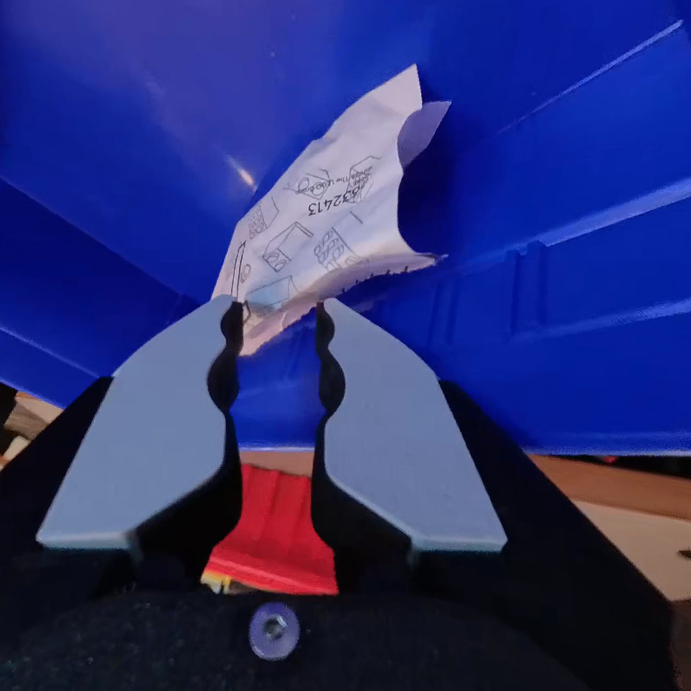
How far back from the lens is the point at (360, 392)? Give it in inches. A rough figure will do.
I'd estimate 4in.

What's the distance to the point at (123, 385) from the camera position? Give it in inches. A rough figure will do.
It's roughly 3in from the lens.

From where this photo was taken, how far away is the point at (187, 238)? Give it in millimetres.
Around 233mm.

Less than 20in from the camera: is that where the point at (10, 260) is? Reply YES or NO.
YES

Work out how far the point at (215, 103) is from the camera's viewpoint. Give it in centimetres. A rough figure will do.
16cm.

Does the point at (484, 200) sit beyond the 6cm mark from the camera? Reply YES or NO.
YES

